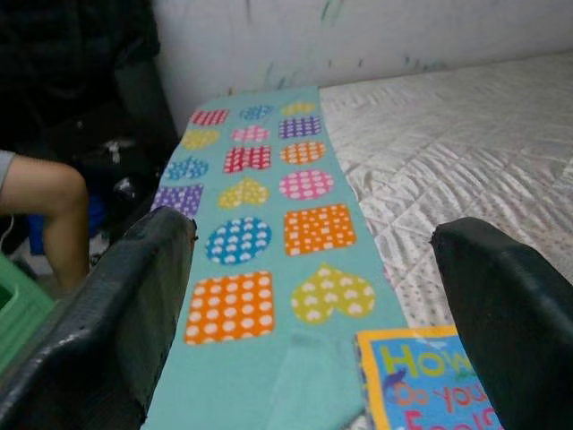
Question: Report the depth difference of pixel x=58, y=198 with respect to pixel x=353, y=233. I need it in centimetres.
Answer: 20.4

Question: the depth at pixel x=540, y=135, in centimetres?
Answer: 88.1

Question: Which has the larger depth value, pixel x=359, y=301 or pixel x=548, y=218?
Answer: pixel x=548, y=218

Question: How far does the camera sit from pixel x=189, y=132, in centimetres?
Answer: 115.1

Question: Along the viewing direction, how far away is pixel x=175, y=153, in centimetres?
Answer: 103.8

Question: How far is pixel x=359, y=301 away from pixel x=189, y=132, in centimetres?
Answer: 83.3

